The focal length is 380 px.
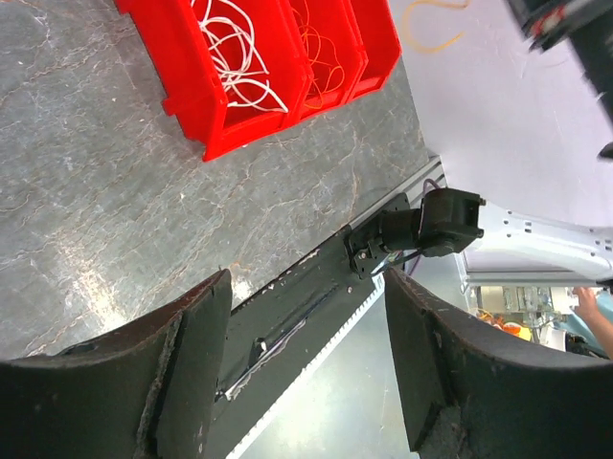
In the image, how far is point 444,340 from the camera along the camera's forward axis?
0.08 metres

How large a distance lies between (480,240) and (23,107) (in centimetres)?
48.3

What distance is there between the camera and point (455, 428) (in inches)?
3.01

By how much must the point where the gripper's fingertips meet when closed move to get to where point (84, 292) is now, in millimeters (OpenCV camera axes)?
(-169, 27, 131)

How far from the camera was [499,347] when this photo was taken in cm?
7.2

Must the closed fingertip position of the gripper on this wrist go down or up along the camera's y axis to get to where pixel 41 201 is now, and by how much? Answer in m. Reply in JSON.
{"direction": "up", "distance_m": 0.040}

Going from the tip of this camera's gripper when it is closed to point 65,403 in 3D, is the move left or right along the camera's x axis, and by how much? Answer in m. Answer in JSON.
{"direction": "left", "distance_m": 0.031}

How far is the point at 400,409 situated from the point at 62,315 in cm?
51.4

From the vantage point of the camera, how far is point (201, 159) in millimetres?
366

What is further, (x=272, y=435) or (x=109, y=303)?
(x=272, y=435)

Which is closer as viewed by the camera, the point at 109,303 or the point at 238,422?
the point at 109,303

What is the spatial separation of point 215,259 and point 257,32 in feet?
0.77

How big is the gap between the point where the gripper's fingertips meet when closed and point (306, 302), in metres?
0.32

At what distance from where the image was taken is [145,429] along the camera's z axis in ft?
0.23

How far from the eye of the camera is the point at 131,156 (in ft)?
1.03

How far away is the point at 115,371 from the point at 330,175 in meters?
0.47

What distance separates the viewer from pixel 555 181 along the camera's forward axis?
2.315ft

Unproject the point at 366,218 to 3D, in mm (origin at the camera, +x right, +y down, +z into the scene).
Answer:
(82, -18, 576)

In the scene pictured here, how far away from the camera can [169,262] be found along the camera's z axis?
33.3 cm

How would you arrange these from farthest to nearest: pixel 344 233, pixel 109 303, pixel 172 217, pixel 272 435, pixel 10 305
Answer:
1. pixel 344 233
2. pixel 272 435
3. pixel 172 217
4. pixel 109 303
5. pixel 10 305

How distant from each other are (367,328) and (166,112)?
1.284 feet

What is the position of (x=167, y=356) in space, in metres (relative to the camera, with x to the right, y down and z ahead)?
(-0.032, 0.028, 0.082)

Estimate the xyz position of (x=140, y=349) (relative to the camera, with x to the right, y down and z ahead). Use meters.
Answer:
(-0.034, 0.024, 0.074)

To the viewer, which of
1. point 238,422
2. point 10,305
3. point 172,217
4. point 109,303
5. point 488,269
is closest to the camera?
point 10,305

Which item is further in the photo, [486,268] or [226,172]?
[486,268]

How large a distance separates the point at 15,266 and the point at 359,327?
1.336ft

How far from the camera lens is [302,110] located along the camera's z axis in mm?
415
